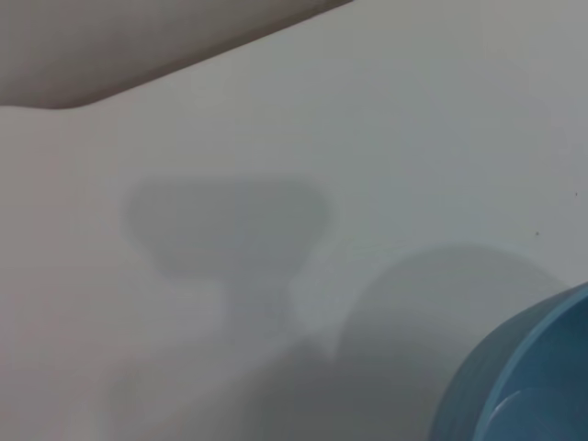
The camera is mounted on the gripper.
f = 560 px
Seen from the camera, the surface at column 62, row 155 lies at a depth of 30 centimeters.
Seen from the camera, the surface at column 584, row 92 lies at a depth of 33 centimeters.
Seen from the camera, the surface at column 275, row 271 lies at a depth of 28 centimeters.
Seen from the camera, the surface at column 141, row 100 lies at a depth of 31 centimeters.
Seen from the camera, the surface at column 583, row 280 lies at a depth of 29 centimeters.
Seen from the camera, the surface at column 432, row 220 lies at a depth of 30 centimeters.
